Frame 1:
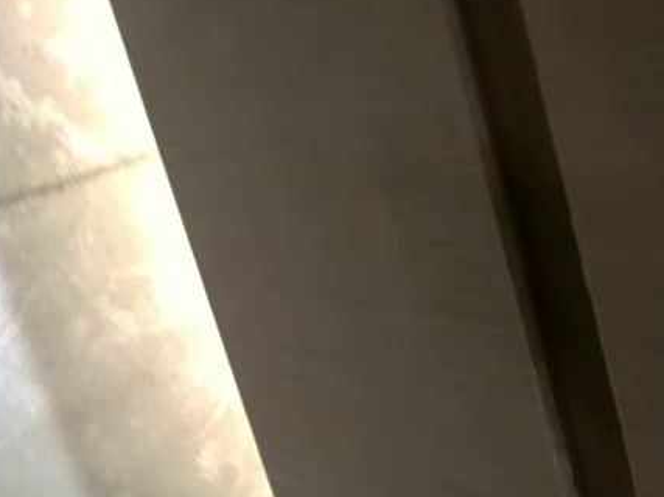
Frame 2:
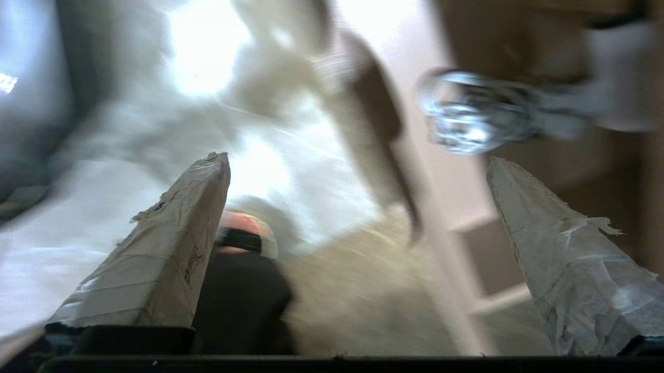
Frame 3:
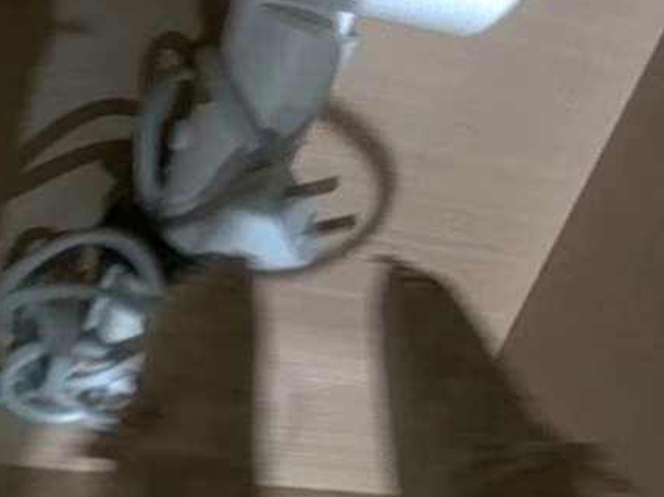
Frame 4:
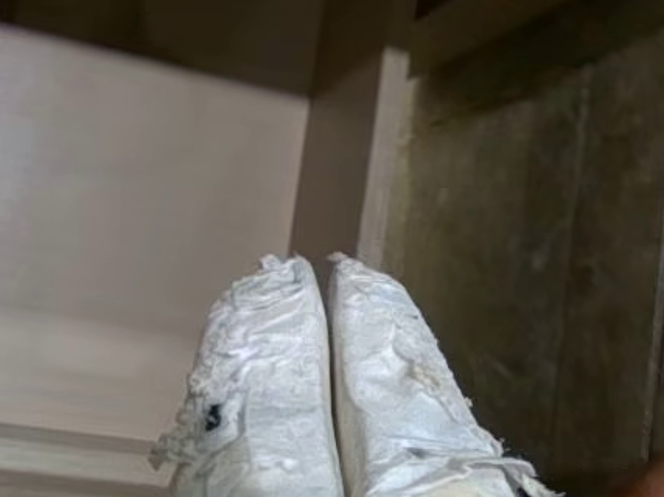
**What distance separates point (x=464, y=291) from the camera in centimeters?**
74.9 centimeters

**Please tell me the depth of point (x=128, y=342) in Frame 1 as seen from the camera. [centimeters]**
60.9 centimeters

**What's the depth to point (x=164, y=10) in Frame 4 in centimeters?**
72.1 centimeters

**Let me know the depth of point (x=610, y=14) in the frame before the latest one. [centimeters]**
31.9 centimeters

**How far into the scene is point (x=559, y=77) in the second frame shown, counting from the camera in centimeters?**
34.2 centimeters

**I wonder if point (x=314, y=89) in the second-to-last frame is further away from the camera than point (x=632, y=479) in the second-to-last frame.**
no

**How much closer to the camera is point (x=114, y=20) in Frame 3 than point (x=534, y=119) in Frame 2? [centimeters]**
9.0 centimeters

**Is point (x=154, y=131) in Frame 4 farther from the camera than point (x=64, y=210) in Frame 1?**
yes

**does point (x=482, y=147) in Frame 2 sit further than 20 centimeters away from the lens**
yes

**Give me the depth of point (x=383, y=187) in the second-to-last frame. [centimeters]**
32.9 centimeters

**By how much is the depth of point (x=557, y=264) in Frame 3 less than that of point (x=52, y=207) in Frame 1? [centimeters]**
23.5 centimeters

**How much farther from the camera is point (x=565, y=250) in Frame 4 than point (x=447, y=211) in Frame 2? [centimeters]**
22.4 centimeters

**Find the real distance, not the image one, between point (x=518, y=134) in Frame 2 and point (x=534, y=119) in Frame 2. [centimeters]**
2.3 centimeters

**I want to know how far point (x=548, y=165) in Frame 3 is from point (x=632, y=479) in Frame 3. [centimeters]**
10.5 centimeters

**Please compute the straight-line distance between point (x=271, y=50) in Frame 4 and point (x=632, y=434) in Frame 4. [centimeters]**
37.8 centimeters

